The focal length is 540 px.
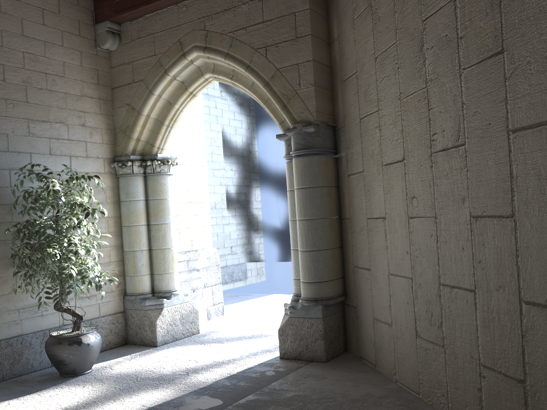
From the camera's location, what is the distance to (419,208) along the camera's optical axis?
2.94m

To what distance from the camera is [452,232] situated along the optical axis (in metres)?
2.63

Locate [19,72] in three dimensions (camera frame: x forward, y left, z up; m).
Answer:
(4.37, 2.00, 1.04)

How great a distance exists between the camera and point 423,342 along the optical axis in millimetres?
2972

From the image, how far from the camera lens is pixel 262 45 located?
4.21 m

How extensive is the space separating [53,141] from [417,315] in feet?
10.7

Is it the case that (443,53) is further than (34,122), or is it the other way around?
(34,122)

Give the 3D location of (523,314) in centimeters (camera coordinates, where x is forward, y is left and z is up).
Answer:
(214, -100, -44)

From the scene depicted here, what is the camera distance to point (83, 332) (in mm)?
4034

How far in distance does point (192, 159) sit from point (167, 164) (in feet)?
3.08

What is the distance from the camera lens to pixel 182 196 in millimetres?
5842

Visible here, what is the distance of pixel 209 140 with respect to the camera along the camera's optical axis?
30.6 feet

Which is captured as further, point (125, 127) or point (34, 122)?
point (125, 127)

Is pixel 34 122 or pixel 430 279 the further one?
pixel 34 122

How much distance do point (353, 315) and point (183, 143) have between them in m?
2.86

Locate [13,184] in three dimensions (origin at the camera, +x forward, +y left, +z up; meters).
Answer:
(4.25, 2.00, 0.16)

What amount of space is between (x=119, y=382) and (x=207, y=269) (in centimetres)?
233

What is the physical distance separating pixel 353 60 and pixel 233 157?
3.15 metres

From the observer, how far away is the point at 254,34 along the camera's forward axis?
4255mm

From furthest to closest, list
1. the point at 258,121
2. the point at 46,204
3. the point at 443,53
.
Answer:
the point at 258,121 → the point at 46,204 → the point at 443,53

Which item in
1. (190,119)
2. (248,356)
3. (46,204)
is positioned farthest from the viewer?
(190,119)

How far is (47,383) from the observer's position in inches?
153

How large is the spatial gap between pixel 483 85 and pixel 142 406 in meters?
2.58
